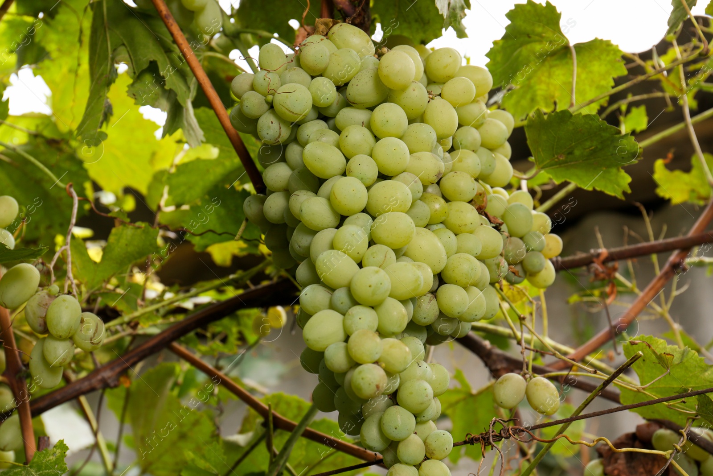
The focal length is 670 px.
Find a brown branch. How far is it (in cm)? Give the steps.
Pixel: (160, 342)
Edges: (32, 410), (288, 282)
Size in pixels = √((288 − 32)² + (410 − 282)²) = 286 px
Actual size ≈ 19.4 cm
Distance from the camera = focal length × actual size / size in pixels = 670 × 19.4 / 286 = 45.4 cm
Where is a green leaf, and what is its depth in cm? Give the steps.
Pixel: (582, 151)
Edges: (525, 126), (630, 178)
Size in pixels = √((630 − 525)² + (178 − 126)²) = 117 px
Actual size ≈ 7.0 cm
Distance from the camera = focal length × actual size / size in pixels = 670 × 7.0 / 117 = 40.1 cm
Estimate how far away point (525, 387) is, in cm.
36.5
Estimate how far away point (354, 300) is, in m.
0.302
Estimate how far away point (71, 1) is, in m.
0.511
